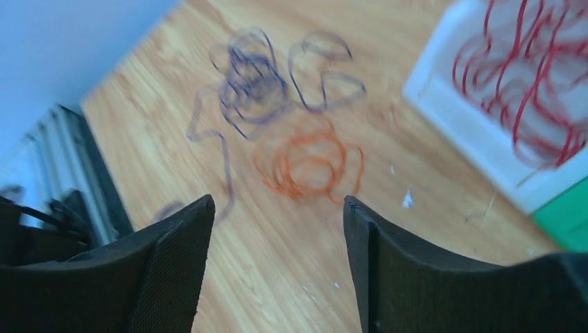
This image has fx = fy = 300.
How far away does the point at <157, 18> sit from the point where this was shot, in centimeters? 50.9 cm.
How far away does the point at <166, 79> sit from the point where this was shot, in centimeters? 42.2 cm.
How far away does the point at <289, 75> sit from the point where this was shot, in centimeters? 33.1 cm.
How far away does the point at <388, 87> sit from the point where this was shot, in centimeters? 27.7 cm.
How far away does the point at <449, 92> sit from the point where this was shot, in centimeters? 20.6 cm.
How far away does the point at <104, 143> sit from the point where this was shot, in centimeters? 42.5 cm.
